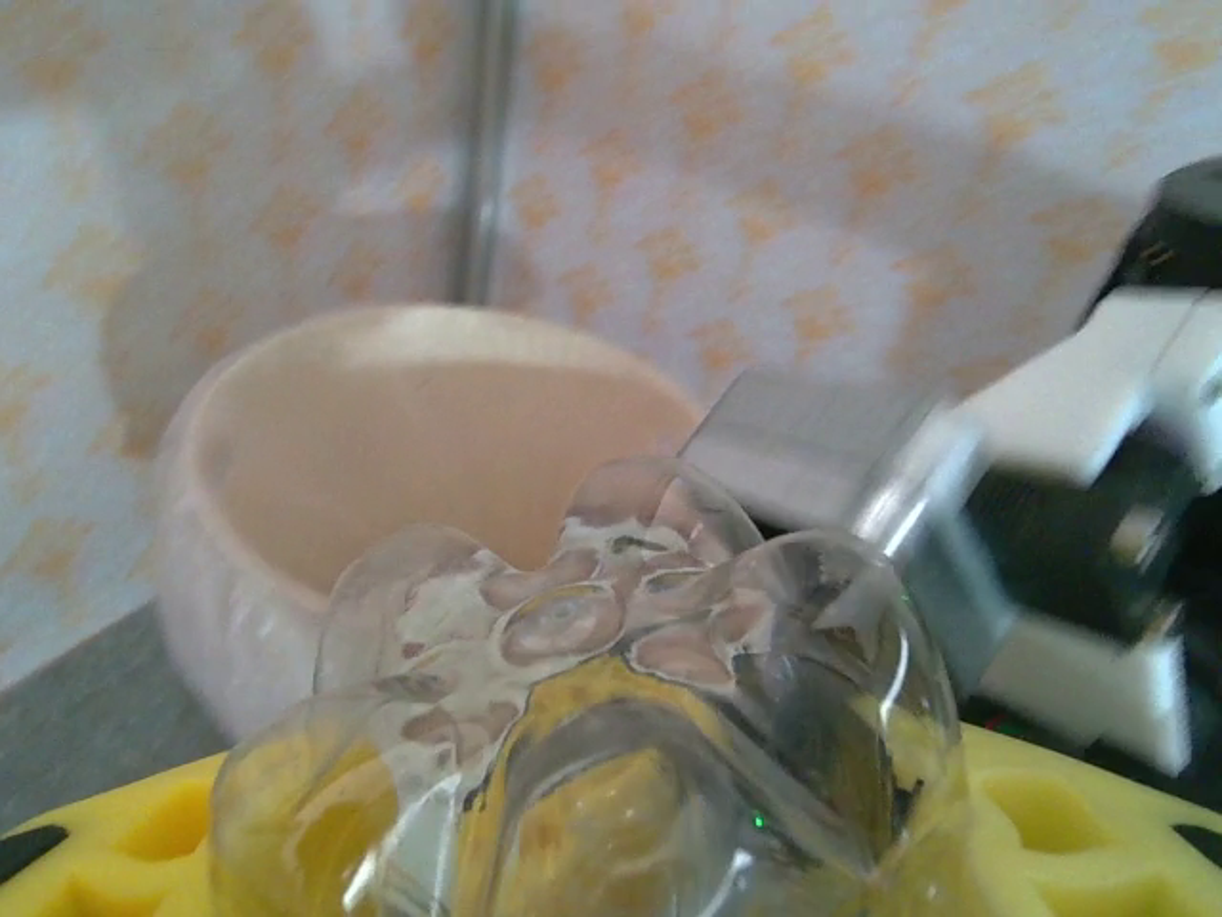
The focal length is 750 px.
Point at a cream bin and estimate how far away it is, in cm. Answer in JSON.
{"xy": [382, 440], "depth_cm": 48.4}
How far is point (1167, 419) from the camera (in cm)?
9.0
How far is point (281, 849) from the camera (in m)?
0.06
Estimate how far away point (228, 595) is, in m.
0.29
